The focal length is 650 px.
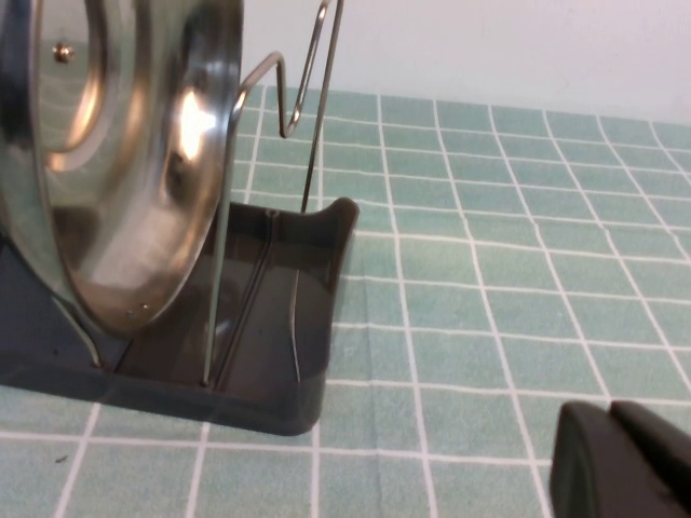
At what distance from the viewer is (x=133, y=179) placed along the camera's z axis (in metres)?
0.352

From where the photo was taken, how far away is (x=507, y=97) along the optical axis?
26.65 inches

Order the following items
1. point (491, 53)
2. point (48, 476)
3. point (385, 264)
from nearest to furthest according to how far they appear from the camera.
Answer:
point (48, 476) → point (385, 264) → point (491, 53)

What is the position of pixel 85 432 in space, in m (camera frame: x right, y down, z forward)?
(-0.126, 0.078, 0.323)

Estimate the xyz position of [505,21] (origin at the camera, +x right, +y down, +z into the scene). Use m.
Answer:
(0.153, -0.238, 0.623)

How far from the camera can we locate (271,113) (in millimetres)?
601

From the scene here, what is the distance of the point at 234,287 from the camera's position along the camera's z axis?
1.373 feet

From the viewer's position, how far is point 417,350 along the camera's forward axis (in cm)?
40.2

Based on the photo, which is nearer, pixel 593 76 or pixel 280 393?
pixel 280 393

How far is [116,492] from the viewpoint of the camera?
302 mm

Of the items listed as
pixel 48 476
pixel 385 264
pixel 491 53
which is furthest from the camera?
pixel 491 53

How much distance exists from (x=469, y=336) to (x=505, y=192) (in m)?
0.188

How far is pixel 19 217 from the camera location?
0.214 metres

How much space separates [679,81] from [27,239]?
67.1cm

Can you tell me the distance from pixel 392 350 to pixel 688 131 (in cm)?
50.8

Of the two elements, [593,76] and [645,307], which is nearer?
[645,307]

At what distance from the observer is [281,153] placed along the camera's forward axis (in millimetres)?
552

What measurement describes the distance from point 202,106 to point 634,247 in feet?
1.167

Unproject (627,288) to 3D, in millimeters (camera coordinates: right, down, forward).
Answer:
(208, 11, 483)

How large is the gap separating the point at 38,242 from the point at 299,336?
7.68 inches

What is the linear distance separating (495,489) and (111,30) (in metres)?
0.296

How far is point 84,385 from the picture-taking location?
13.04 inches

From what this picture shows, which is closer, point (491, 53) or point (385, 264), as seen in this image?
point (385, 264)
